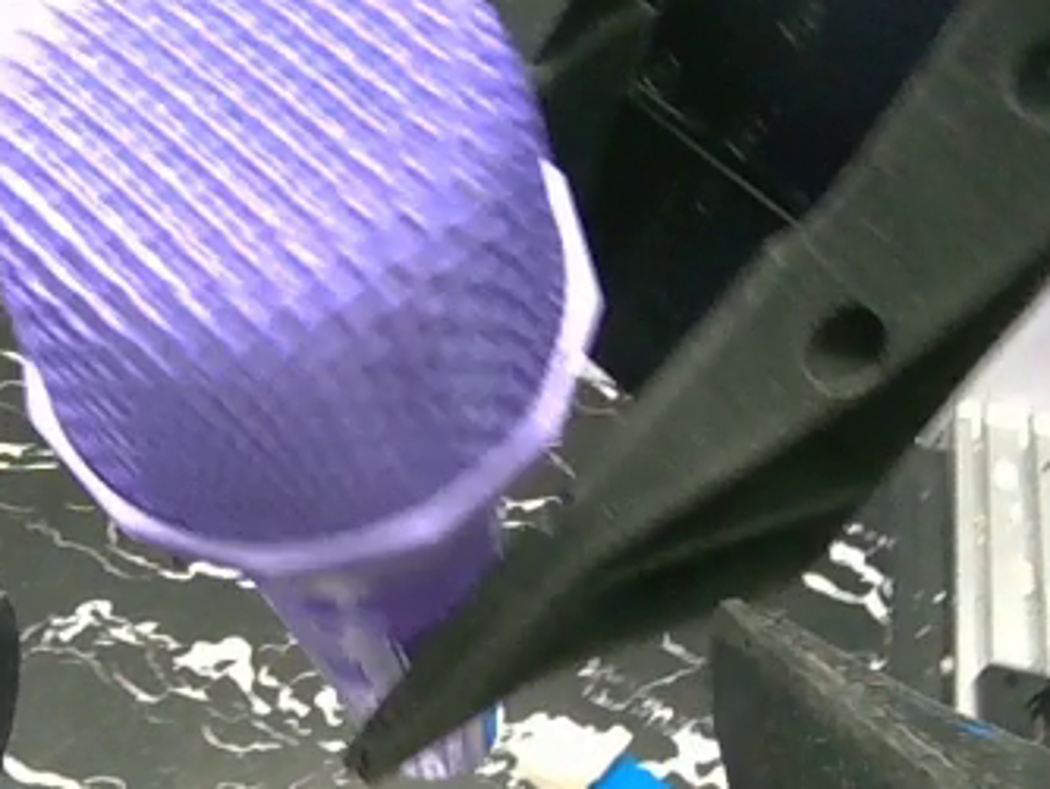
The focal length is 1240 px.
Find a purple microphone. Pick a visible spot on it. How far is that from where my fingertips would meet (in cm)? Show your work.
Where the fingertips would meet: at (360, 629), depth ≈ 14.9 cm
Purple microphone: at (293, 278), depth ≈ 8.1 cm
Forward = object depth - fingertip depth = 8.1 - 14.9 = -6.8 cm
Right of the fingertips ≈ -0.4 cm
Down from the fingertips ≈ -3.1 cm
Total distance = √(forward² + right² + down²) = √((-6.8)² + (-0.4)² + (-3.1)²) = 7.5 cm
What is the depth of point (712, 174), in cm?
16.9
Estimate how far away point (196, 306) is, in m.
0.082
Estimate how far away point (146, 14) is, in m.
0.085
